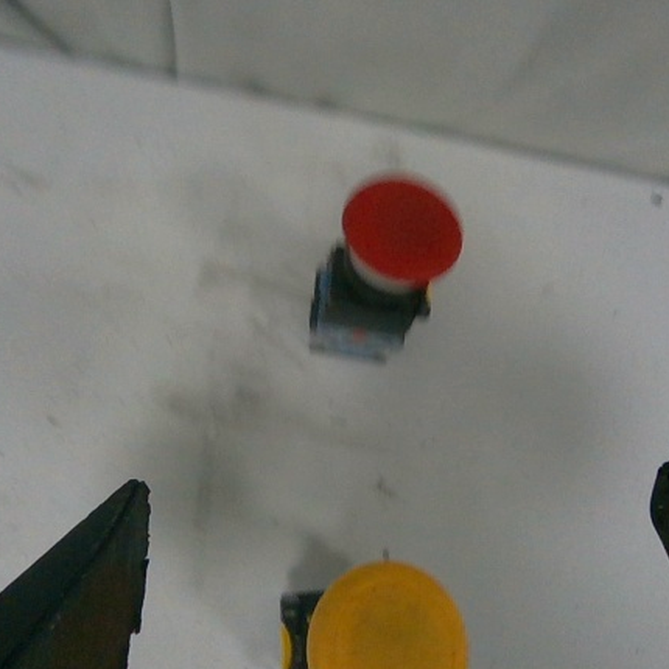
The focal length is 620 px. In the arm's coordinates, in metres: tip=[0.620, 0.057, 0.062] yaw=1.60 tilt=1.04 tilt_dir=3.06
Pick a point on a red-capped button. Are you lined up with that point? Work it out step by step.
Red-capped button: at (402, 232)
Going straight down, the gripper lands at: (277, 583)
Gap right in the image ~ 0.022 m
Gap up in the image ~ 0.089 m
Image right, in the arm's axes = (cos(yaw), sin(yaw)) = (cos(1.60), sin(1.60)) = (-0.029, 1.000)
Image up, in the arm's axes = (-sin(yaw), cos(yaw)) = (-1.000, -0.029)
Move = gap right * image right + gap up * image up = 0.022 * (-0.029, 1.000) + 0.089 * (-1.000, -0.029) = (-0.090, 0.019) m
Goal = tip + move = (0.620, 0.057) + (-0.090, 0.019) = (0.530, 0.076) m
Distance to move = sqrt((-0.090)**2 + 0.019**2) = 0.092 m
Lined up (within 0.02 m)? 0.092 >= 0.02, so no
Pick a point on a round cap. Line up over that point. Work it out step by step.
Round cap: at (386, 637)
Going straight down, the gripper lands at: (277, 583)
Gap right in the image ~ 0.016 m
Gap up in the image ~ -0.019 m
Image right, in the arm's axes = (cos(yaw), sin(yaw)) = (cos(1.60), sin(1.60)) = (-0.029, 1.000)
Image up, in the arm's axes = (-sin(yaw), cos(yaw)) = (-1.000, -0.029)
Move = gap right * image right + gap up * image up = 0.016 * (-0.029, 1.000) + (-0.019) * (-1.000, -0.029) = (0.019, 0.017) m
Goal = tip + move = (0.620, 0.057) + (0.019, 0.017) = (0.639, 0.074) m
Distance to move = sqrt(0.019**2 + 0.017**2) = 0.025 m
Lined up already (within 0.02 m)? 0.025 >= 0.02, so no
